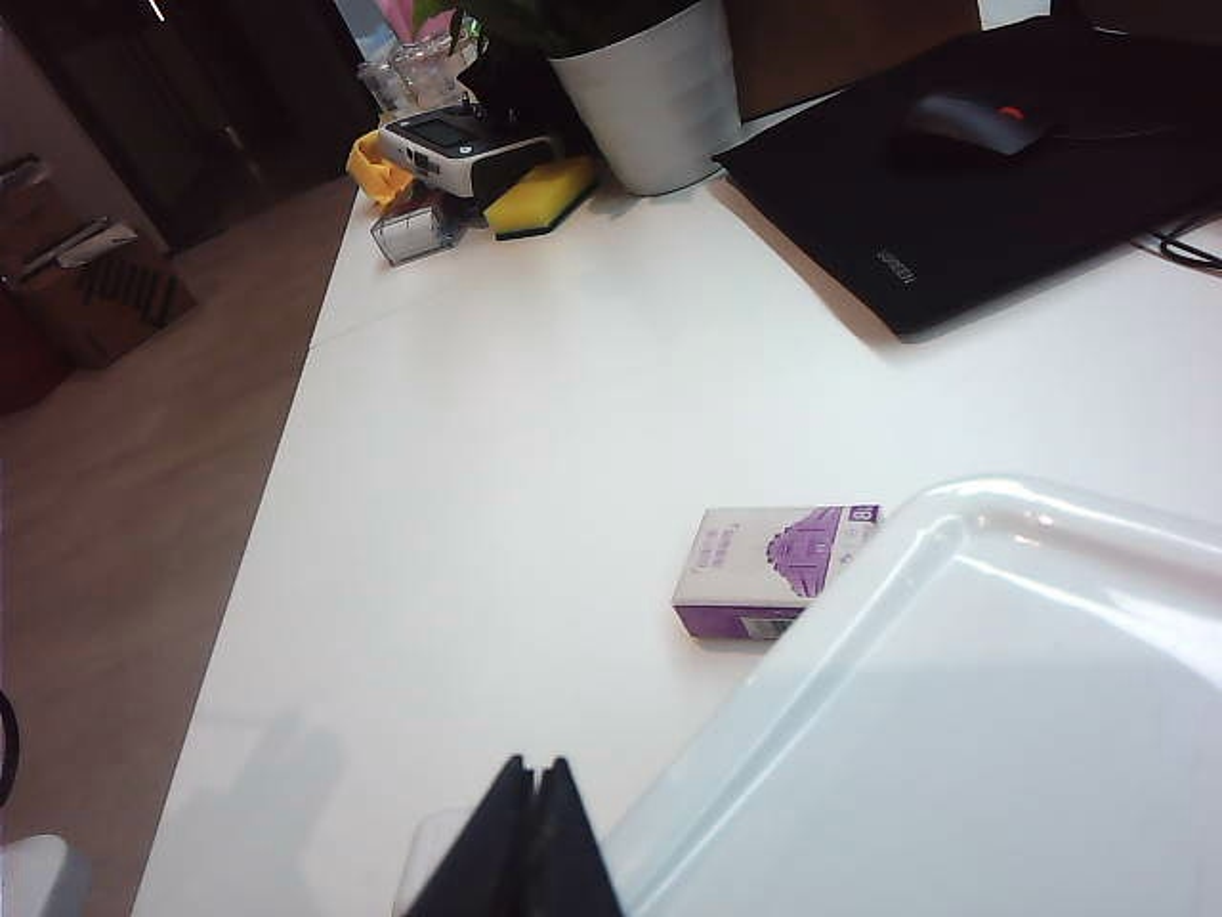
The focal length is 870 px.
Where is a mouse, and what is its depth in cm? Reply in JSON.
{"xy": [1003, 128], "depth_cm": 52.3}
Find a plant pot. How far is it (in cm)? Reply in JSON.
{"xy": [655, 96], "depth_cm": 71.6}
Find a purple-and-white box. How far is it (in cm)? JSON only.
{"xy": [757, 568], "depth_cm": 33.7}
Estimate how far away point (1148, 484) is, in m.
0.336
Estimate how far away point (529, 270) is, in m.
0.753
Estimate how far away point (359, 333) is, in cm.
78.5
